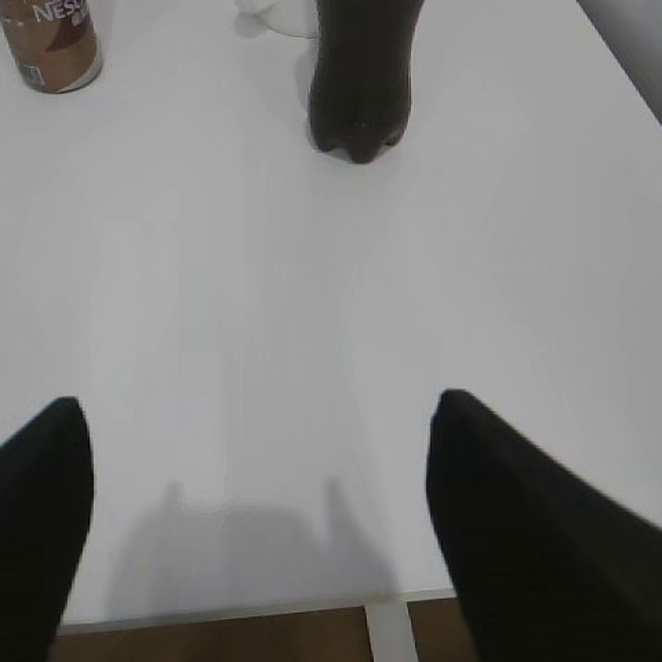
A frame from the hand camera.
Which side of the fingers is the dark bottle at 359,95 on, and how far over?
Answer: For the dark bottle at 359,95: 5.6 cm to the right.
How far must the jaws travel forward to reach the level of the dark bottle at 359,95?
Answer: I'd say 27.2 cm.
